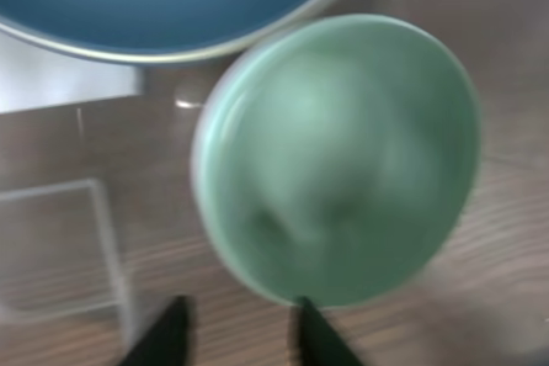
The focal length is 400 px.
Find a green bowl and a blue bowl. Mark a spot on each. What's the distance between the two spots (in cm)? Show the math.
Green bowl: at (336, 142), depth ≈ 20.7 cm
Blue bowl: at (126, 6), depth ≈ 16.3 cm
Difference across the image ≈ 10.9 cm
Depth difference = 20.7 - 16.3 = 4.4 cm
Distance = sqrt(difference across the image^2 + depth difference^2) = sqrt(10.9^2 + 4.4^2) = 11.8 cm
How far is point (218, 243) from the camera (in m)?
0.158
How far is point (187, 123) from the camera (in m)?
0.211
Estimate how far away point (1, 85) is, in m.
0.184
